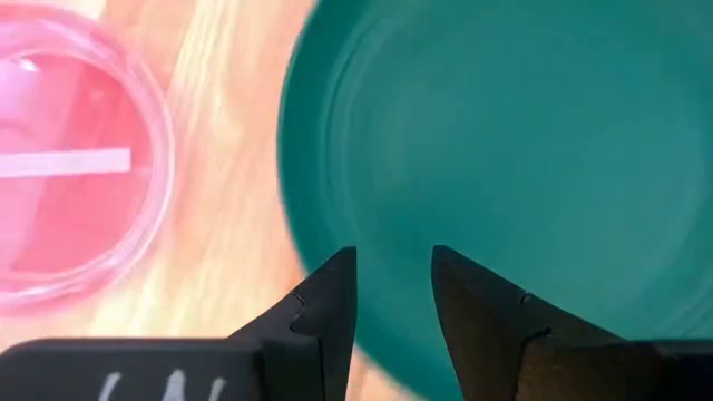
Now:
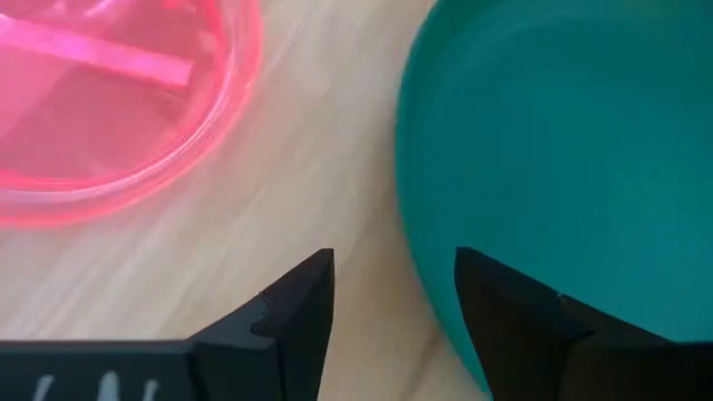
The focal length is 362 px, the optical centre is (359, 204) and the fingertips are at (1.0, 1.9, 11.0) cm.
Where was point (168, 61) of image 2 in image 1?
[111, 152]
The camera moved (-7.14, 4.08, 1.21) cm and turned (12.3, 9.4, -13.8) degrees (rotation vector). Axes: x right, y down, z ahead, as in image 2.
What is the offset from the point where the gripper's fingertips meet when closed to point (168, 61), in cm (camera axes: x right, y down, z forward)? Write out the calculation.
Match in image 1: (111, 152)
Lens distortion: small
With the camera's turn undone = (111, 152) rotated by (-12.3, -9.4, 13.8) degrees = (34, 156)
Parallax in x = 34 − 168 = -134 px
Pixels from centre = 34 − 359 = -325 px
Depth = (focal length × move right − pixels from centre × move ahead) ÷ parallax = (362 × (-7.14) − (-325) × 1.21) ÷ (-134) = (-2584.68 − (-393.25)) ÷ (-134) = -2191.43 ÷ (-134) = 16.4 cm
Right of the camera = (x − centre x) × depth ÷ focal length = (168 − 359) × 16.4 ÷ 362 = -8.7 cm
Down from the camera = (y − centre y) × depth ÷ focal length = (61 − 204) × 16.4 ÷ 362 = -6.5 cm
Offset = (right, down, depth) − fingertips = (-8.7, -6.5, 16.4) − (1.0, 1.9, 11.0) = (-9.7, -8.4, 5.4) cm
Is that point where the fingertips would close? no
